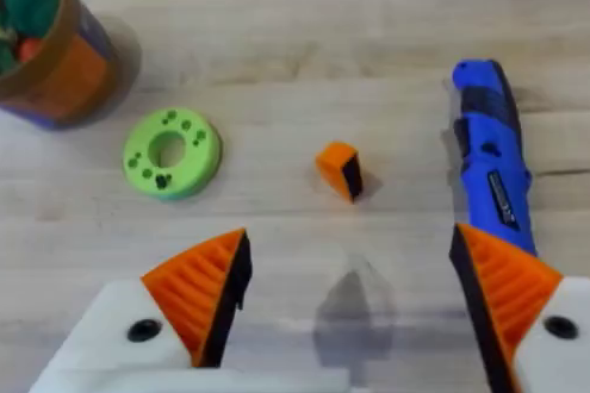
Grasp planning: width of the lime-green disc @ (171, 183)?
Approximately 9.0 centimeters
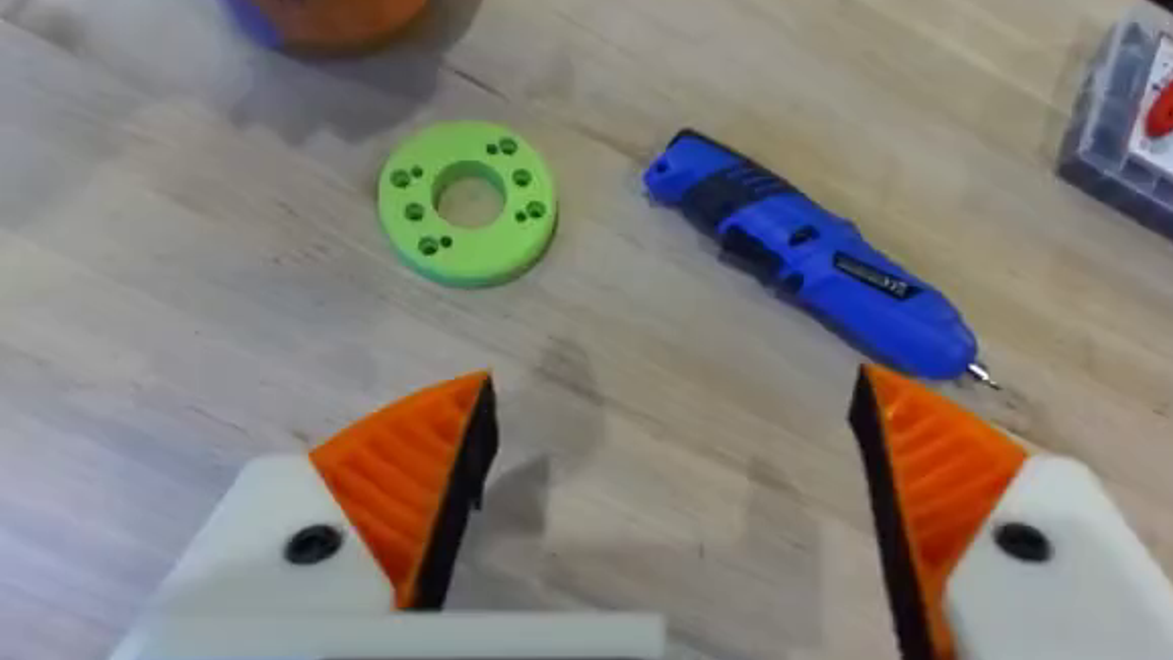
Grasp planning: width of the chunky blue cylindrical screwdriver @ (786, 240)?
Approximately 5.1 centimeters
